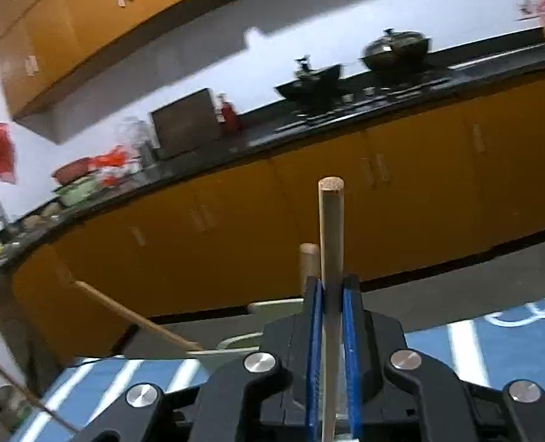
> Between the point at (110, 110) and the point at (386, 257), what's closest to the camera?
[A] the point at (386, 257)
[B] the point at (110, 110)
[A]
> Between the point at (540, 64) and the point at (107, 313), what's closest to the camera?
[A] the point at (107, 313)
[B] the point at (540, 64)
[B]
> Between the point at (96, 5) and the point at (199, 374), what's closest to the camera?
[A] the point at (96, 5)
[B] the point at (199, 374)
[B]
